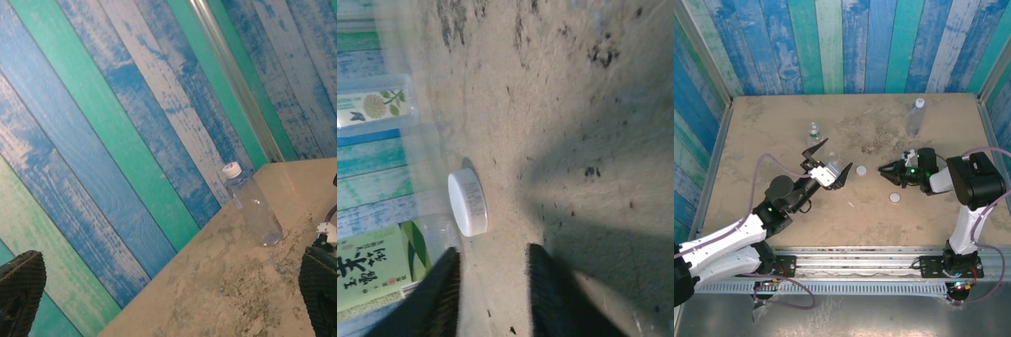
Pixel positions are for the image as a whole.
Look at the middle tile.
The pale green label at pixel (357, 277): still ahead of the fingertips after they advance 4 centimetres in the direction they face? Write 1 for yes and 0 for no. 1
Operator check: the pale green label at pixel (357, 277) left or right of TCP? left
